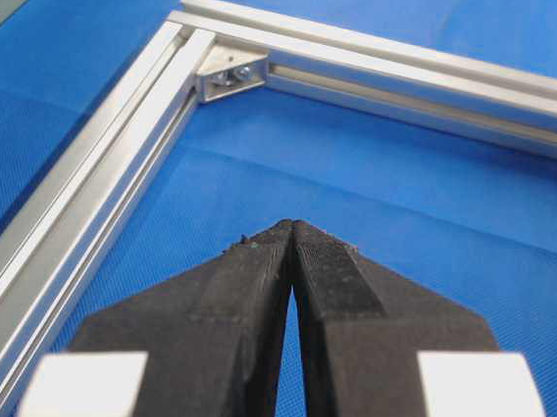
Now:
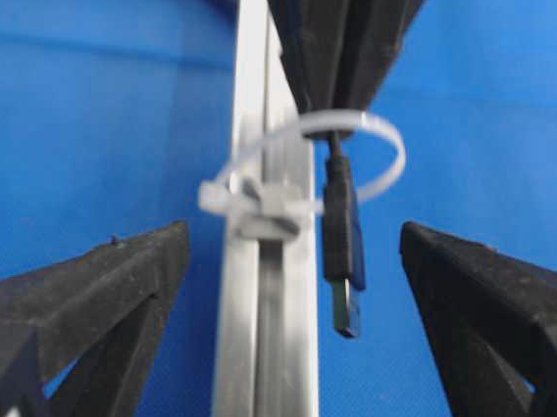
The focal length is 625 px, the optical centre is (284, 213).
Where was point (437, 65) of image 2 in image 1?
out of view
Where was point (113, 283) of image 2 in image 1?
on the gripper
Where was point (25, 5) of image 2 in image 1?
[460, 199]
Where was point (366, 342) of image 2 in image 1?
out of view
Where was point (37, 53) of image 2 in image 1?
[476, 247]
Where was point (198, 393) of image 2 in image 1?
out of view
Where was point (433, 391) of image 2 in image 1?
out of view
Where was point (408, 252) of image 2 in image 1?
on the gripper
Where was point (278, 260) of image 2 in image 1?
out of view
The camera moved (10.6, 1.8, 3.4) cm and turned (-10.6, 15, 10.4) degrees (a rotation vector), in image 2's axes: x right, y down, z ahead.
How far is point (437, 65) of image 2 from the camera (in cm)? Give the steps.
Match in image 1: out of view, so can't triangulate
Depth ≈ 28.9 cm
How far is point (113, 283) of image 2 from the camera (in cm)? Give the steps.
Match in image 1: it moves with the camera, so can't triangulate
Depth ≈ 10.5 cm
